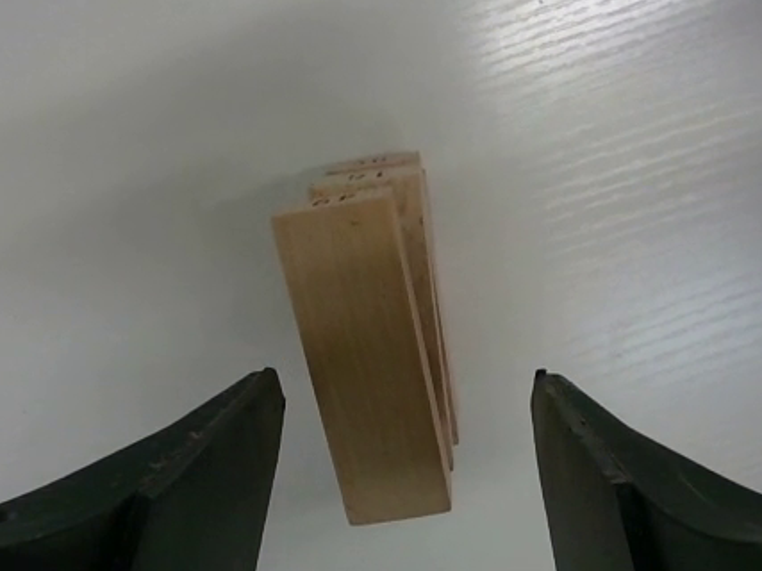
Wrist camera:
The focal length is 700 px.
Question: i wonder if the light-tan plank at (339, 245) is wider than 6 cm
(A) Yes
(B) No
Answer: B

